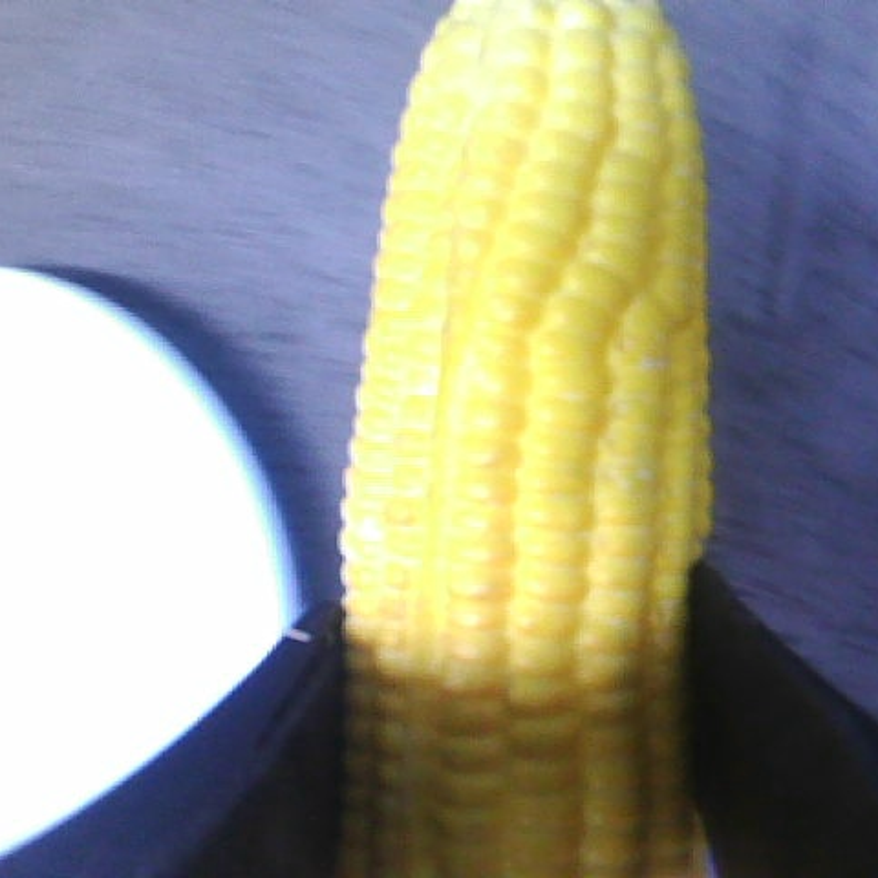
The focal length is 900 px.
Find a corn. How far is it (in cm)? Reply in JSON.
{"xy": [529, 474], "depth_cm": 10.1}
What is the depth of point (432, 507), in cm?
10.2
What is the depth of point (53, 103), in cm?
24.8
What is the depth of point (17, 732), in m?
0.222
